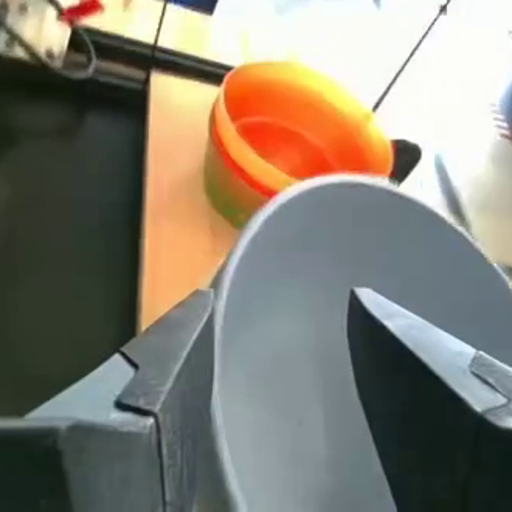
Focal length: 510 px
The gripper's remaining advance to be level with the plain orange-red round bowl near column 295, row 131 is 11.4 inches.
